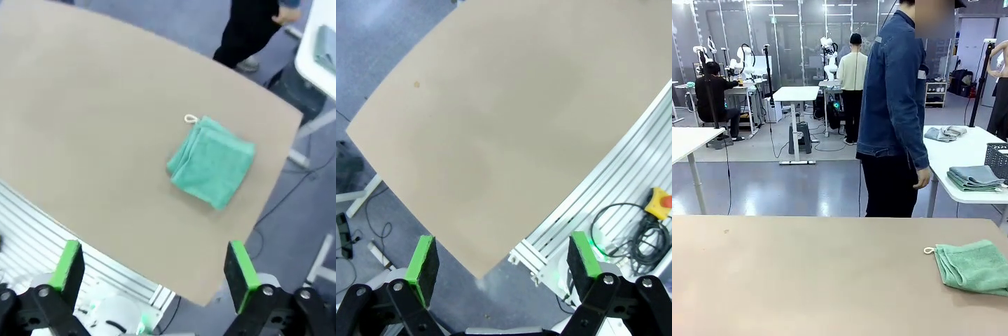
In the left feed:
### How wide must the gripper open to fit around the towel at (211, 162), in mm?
173 mm or so.

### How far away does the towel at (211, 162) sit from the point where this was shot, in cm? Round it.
The camera is 61 cm from the towel at (211, 162).

